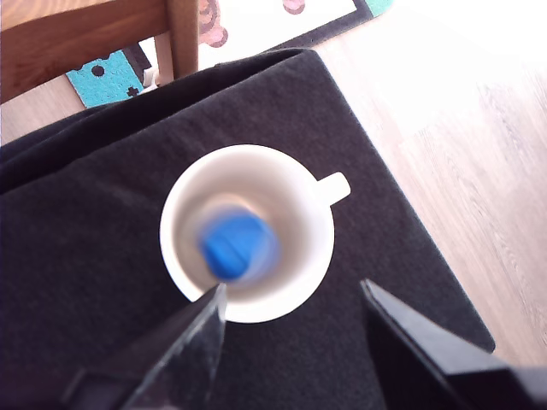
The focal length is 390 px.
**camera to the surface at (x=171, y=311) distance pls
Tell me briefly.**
About 9.0 in from the camera.

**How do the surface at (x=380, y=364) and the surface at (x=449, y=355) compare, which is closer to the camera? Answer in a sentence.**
The nearer one is the surface at (x=449, y=355).

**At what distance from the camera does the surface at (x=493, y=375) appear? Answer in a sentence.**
It's 2.4 in away.

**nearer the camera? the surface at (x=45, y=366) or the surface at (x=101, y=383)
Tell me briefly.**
The surface at (x=101, y=383), I think.

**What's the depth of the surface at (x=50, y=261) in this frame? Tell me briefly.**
8.4 in, roughly.

